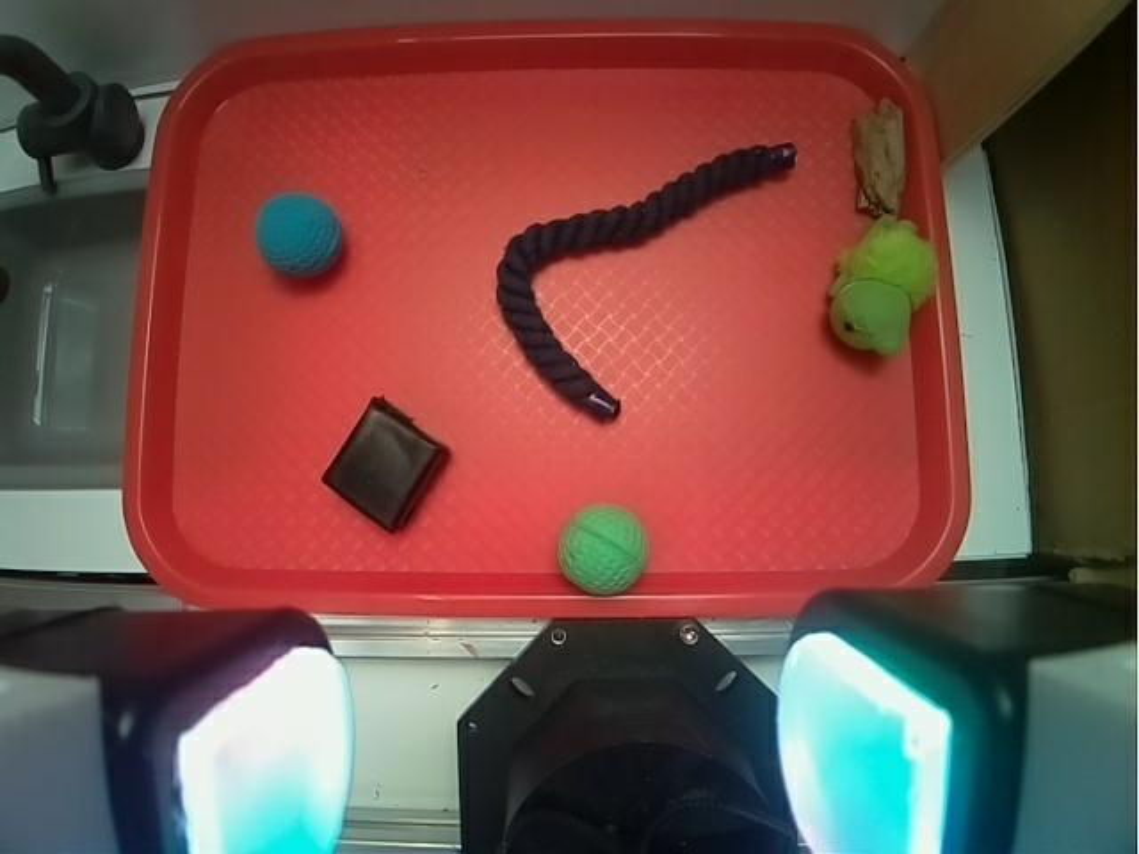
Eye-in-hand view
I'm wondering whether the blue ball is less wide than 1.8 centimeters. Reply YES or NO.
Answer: NO
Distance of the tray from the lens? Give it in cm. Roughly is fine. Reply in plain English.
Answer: The camera is separated from the tray by 28 centimeters.
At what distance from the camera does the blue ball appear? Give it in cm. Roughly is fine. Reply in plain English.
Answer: The distance between the camera and the blue ball comes out to 27 centimeters.
